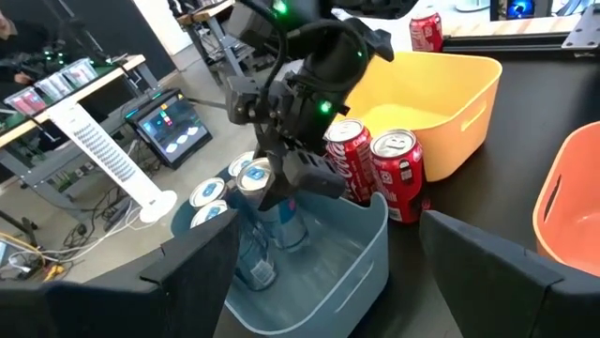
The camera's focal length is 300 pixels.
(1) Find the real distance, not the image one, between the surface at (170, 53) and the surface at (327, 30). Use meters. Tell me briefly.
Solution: About 4.82 m.
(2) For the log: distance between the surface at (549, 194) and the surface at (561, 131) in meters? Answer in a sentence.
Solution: They're about 0.25 m apart.
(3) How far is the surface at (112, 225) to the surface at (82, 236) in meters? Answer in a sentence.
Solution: It's about 0.29 m.
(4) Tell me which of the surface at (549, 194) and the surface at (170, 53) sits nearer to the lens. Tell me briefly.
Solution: The surface at (549, 194), I think.
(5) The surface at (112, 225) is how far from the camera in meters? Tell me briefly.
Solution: Approximately 2.41 m.
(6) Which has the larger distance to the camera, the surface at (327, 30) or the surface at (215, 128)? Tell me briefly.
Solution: the surface at (215, 128)
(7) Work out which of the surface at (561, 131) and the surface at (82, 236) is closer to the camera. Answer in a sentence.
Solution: The surface at (561, 131) is in front.
